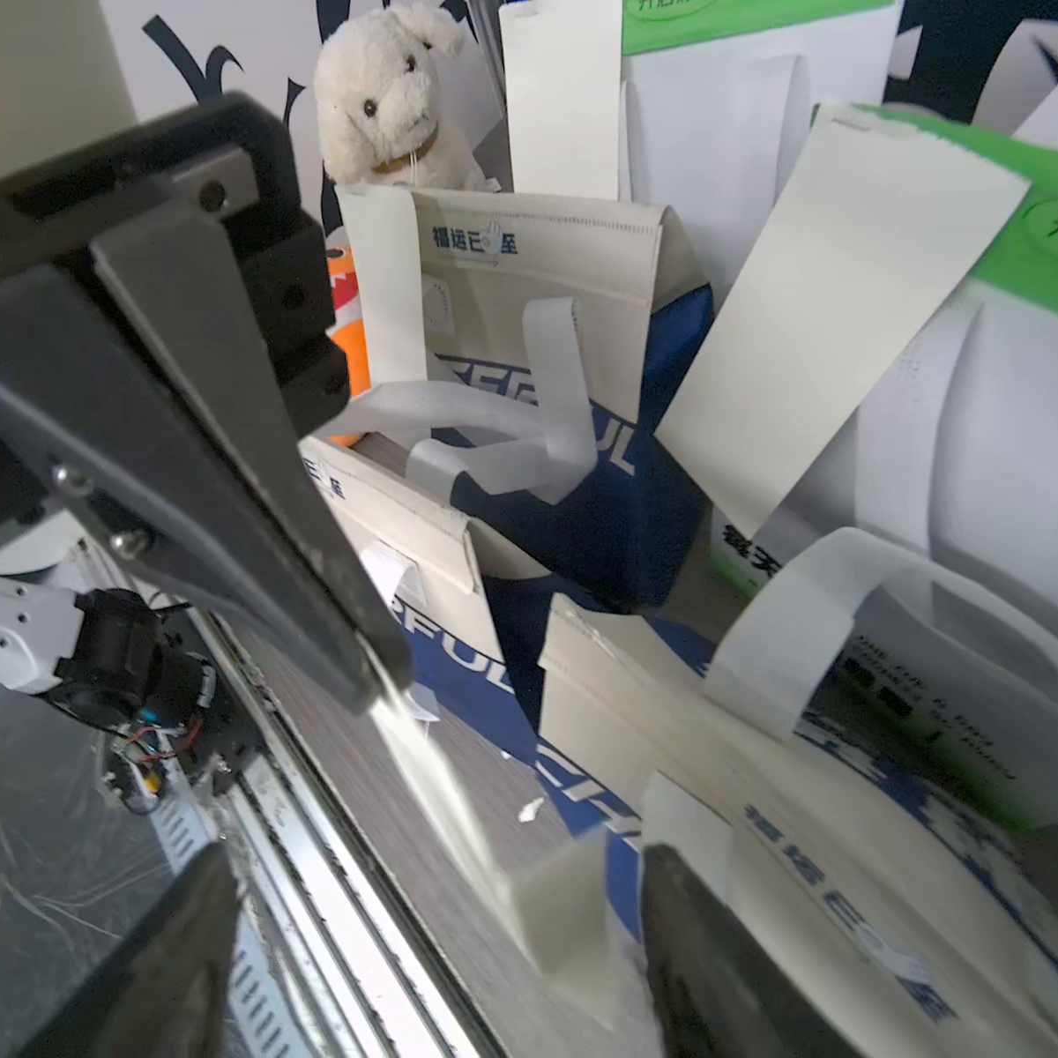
The span of the white receipt at 894,207 from edge to edge is 6.5 cm.
The white receipt at 894,207 has a depth from the camera of 19.0 cm.
